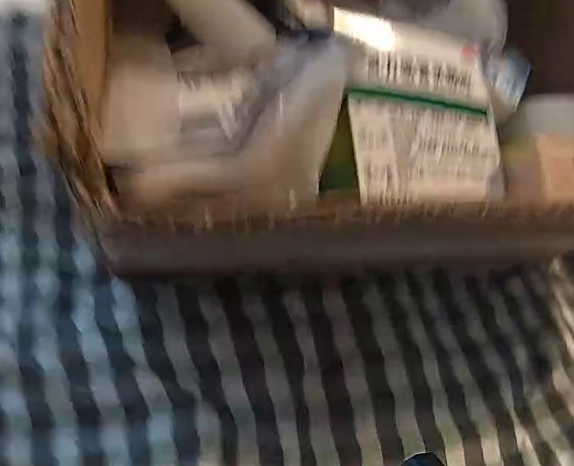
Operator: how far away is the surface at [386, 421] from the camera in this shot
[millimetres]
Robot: 192 millimetres
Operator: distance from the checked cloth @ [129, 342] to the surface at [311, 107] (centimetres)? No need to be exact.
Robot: 12 centimetres
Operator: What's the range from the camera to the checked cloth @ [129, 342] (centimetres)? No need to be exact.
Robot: 19 centimetres
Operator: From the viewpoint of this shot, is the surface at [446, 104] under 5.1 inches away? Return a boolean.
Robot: False
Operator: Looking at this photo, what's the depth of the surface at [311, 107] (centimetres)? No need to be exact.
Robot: 13 centimetres
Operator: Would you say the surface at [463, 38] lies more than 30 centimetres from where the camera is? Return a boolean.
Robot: False
